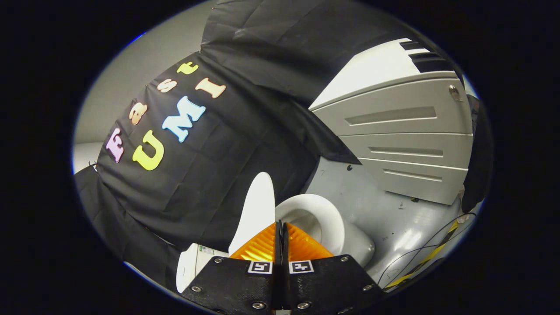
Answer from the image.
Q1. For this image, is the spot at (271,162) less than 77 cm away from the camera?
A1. No

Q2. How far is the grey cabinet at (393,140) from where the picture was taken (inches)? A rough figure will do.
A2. 9 in

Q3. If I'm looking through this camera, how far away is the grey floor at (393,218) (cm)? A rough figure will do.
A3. 41 cm

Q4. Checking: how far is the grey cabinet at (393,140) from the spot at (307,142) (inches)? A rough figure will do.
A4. 37 in

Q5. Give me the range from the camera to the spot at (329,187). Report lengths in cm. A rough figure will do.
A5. 88 cm

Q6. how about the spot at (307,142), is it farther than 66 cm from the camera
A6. Yes

